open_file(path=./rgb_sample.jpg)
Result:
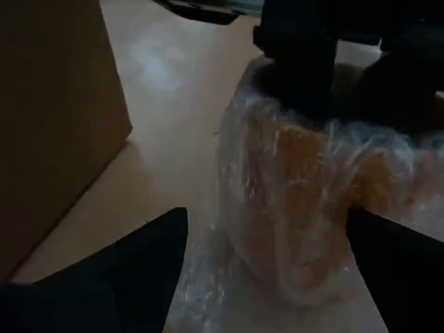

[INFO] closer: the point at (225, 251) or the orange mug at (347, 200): The orange mug at (347, 200).
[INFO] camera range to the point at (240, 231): 15.1 centimeters.
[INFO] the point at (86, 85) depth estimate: 19.0 centimeters.
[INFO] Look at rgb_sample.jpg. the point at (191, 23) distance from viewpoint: 45.2 centimeters.
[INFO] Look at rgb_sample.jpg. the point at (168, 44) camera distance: 40.1 centimeters.
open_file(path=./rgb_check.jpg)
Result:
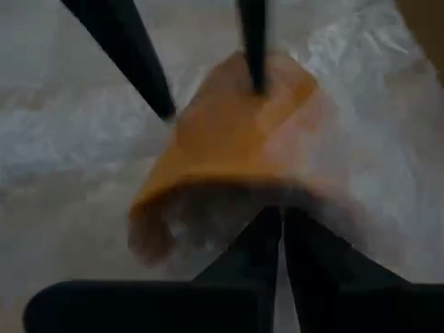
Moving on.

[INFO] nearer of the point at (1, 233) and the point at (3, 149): The point at (1, 233).
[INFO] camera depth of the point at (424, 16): 27.2 centimeters.
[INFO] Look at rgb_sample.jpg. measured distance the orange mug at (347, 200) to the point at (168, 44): 35.8 centimeters.
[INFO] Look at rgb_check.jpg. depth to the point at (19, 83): 23.8 centimeters.
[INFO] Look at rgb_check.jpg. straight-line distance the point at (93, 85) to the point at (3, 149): 8.1 centimeters.
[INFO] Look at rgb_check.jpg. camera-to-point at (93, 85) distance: 24.8 centimeters.
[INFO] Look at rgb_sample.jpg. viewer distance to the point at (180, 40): 40.9 centimeters.
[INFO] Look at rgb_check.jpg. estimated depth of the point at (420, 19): 27.6 centimeters.
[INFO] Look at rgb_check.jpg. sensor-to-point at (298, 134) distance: 9.9 centimeters.
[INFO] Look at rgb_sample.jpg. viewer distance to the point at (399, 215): 11.0 centimeters.
